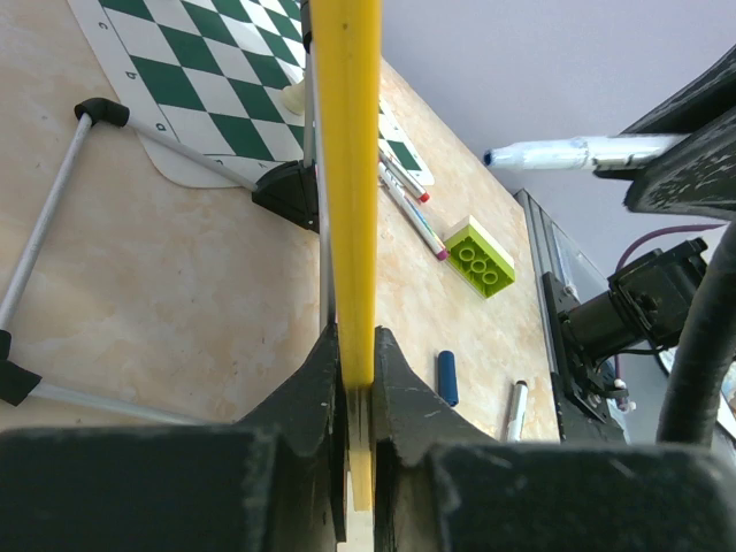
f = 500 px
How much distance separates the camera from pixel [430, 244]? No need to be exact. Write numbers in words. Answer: Four hundred thirty-three millimetres
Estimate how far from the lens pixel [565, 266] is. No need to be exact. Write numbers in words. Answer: Seven hundred twenty-one millimetres
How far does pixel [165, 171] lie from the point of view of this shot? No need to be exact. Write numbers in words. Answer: Two hundred fifty-three millimetres
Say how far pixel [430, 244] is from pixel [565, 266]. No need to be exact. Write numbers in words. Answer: Three hundred sixty-nine millimetres
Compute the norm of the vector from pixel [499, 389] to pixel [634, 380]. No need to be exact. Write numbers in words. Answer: Three hundred sixty-four millimetres
